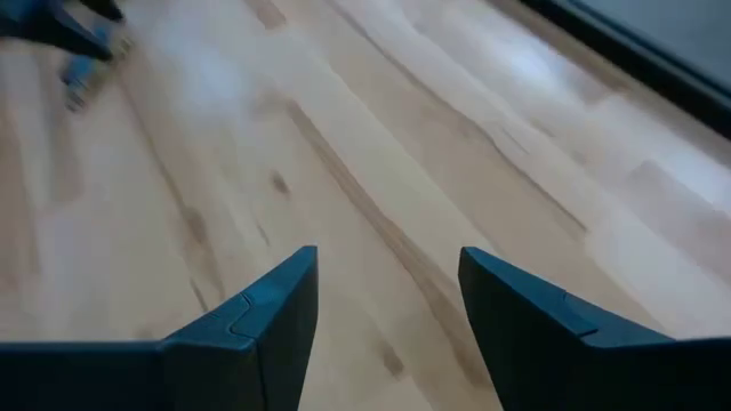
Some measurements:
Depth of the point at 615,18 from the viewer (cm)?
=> Approximately 30 cm.
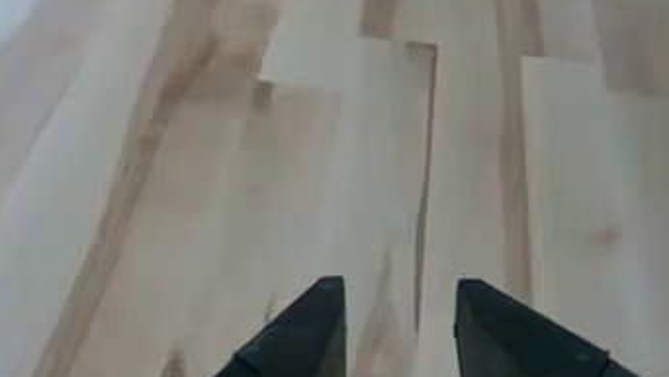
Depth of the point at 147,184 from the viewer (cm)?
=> Approximately 27 cm.
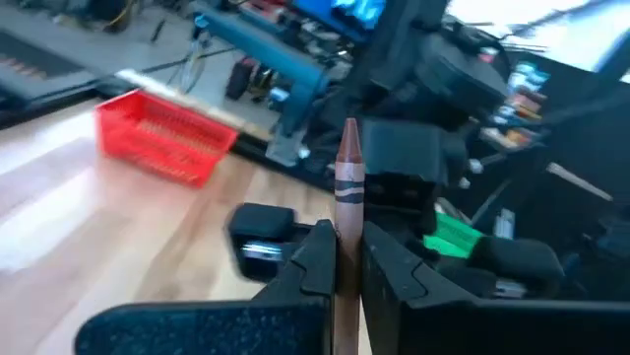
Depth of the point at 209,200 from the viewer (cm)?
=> Approximately 40 cm.
